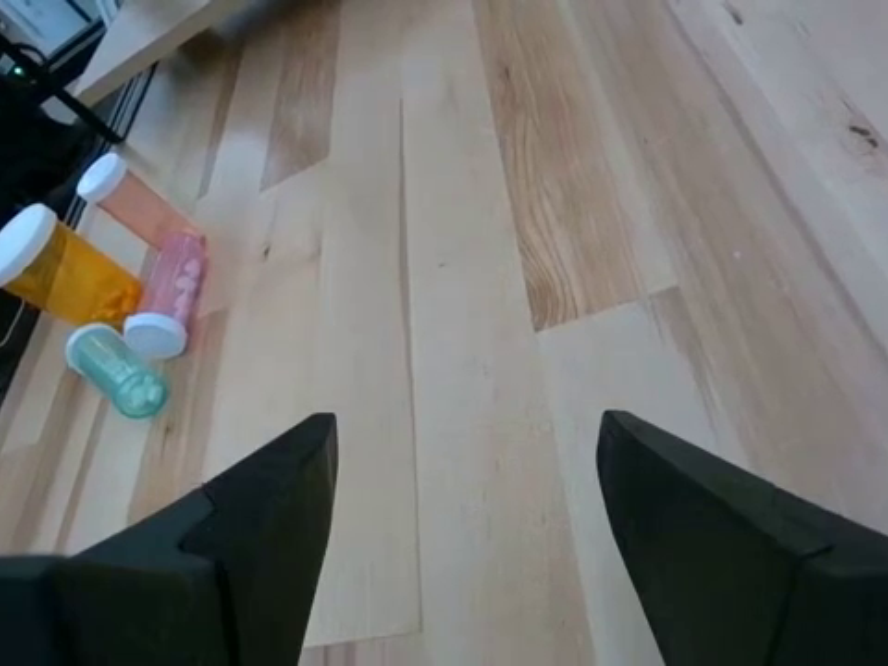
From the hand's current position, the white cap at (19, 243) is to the left.
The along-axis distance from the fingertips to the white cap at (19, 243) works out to 17.6 cm.
